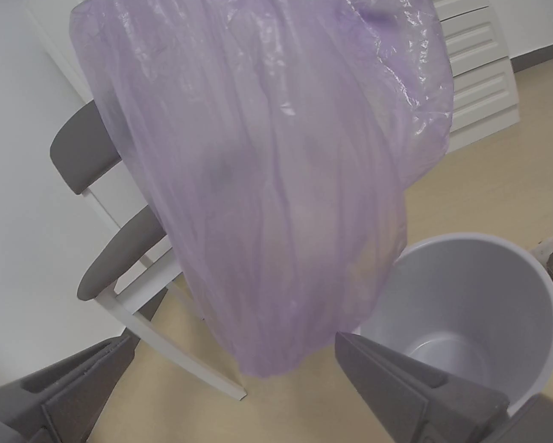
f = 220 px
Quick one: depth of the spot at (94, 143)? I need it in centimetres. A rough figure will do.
The depth is 46 centimetres.

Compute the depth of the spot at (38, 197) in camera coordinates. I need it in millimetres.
Roughly 584 millimetres from the viewpoint.

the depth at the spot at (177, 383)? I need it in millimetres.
555 millimetres, roughly.

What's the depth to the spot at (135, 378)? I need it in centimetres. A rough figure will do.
I'd estimate 63 centimetres.

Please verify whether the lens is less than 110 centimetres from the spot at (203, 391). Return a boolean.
True

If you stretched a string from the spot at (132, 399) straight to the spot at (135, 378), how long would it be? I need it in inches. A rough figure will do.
4 inches or so.

